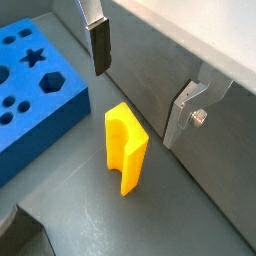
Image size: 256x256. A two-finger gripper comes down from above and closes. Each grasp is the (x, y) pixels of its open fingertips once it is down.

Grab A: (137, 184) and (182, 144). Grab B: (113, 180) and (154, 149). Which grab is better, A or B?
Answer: B

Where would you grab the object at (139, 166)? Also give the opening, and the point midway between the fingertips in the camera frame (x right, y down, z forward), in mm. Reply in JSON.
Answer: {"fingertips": [[101, 168], [150, 132]], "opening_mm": 74, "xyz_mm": [3, 20, 194]}

